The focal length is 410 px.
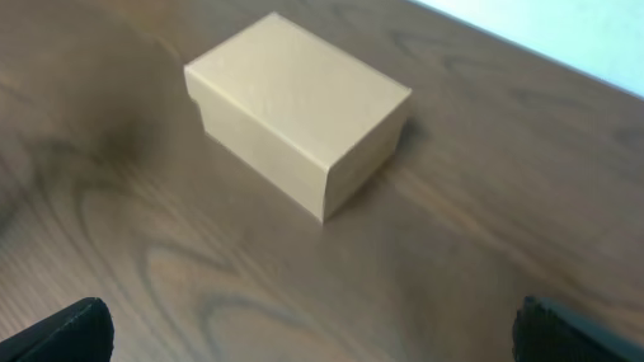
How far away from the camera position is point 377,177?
1.566ft

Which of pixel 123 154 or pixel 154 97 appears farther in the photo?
pixel 154 97

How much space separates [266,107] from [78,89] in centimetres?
31.4

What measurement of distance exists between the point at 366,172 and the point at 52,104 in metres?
0.41

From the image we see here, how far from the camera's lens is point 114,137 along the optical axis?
49.3cm

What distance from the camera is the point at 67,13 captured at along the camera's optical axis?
0.63 m

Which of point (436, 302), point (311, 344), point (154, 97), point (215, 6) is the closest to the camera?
point (311, 344)

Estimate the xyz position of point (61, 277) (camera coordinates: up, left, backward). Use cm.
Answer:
(-9.4, 25.5, -39.4)

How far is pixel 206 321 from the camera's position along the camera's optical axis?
377 millimetres

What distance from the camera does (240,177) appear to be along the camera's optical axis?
1.537ft

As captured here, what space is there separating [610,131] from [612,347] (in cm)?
57.2

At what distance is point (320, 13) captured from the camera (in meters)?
0.65

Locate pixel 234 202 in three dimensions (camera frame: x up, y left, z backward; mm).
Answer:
(-23, 96, -450)

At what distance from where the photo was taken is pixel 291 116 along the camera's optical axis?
1.263 feet

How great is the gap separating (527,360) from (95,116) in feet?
1.80

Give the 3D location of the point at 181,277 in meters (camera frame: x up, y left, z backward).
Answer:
(-0.094, 0.138, -0.399)

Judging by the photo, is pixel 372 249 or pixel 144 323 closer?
pixel 144 323

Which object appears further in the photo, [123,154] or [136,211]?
[123,154]

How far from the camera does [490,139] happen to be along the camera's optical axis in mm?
517

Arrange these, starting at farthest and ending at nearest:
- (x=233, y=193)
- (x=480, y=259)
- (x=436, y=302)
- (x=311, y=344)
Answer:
(x=233, y=193), (x=480, y=259), (x=436, y=302), (x=311, y=344)

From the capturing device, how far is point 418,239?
0.43 m

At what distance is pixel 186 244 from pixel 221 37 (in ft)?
1.11

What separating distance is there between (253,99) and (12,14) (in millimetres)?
511
